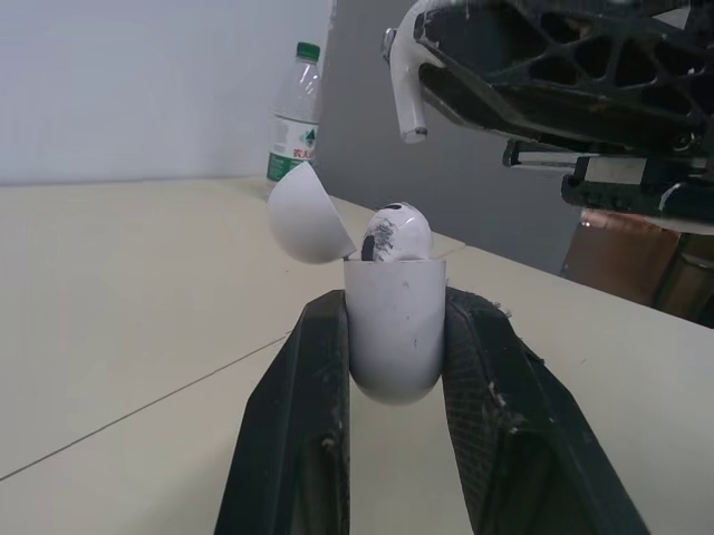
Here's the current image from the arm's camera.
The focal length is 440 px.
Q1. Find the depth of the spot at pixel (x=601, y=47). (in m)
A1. 0.072 meters.

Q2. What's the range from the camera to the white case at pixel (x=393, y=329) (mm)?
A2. 79 millimeters.

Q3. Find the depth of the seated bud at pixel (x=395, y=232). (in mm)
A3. 82 millimeters.

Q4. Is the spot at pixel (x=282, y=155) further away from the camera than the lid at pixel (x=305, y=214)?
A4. Yes.

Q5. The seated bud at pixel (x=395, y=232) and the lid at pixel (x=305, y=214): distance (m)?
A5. 0.020 meters.

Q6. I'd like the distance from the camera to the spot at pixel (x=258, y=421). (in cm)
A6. 6.2 centimeters.

